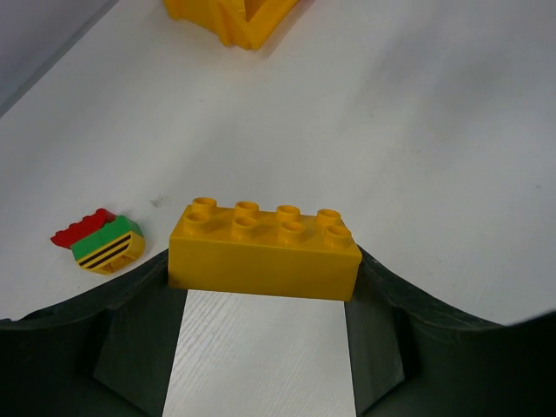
can see the long yellow eight-stud brick = Yes
depth of the spot at (486, 381) (cm) = 4.8
the spot at (113, 183) / the spot at (338, 250) distance (cm) = 36.2
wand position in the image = Not in view
